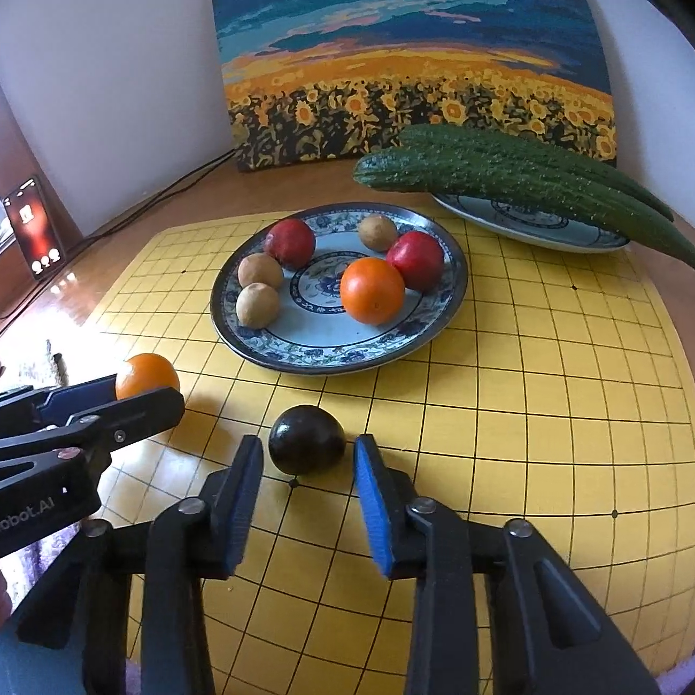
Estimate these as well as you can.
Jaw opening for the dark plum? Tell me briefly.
Somewhere near 2.9 cm.
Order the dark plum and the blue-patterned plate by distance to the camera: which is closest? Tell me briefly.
It's the dark plum.
